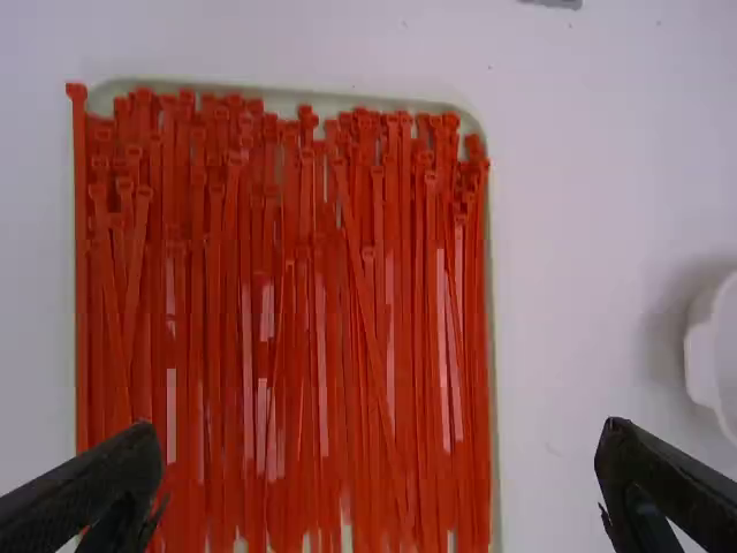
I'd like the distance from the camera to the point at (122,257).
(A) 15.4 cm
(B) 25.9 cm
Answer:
(B) 25.9 cm
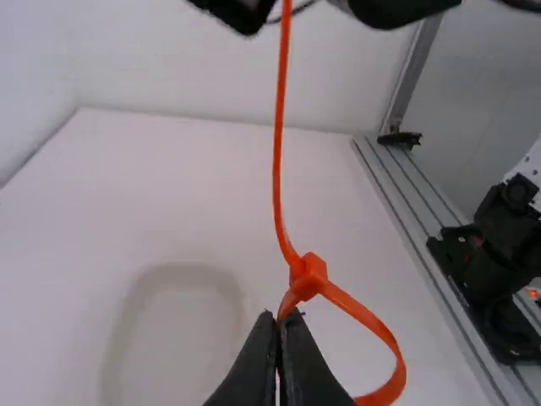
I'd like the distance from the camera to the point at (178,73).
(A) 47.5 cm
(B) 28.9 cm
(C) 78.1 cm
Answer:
(C) 78.1 cm
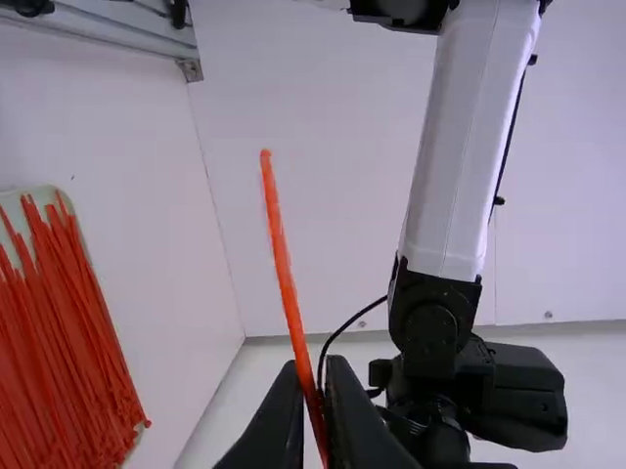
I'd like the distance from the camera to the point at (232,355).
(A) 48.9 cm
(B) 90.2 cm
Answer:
(B) 90.2 cm
